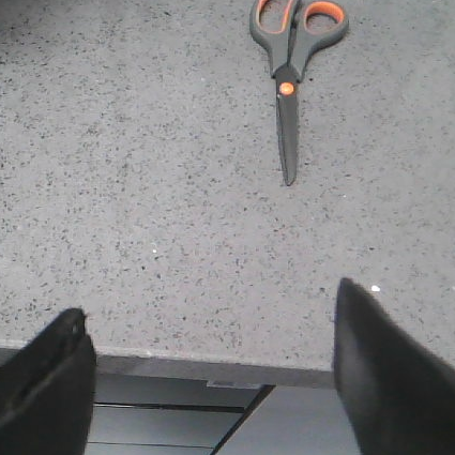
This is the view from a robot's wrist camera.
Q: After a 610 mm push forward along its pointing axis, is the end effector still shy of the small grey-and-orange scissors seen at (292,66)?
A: No.
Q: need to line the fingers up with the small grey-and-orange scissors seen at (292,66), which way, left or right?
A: Right.
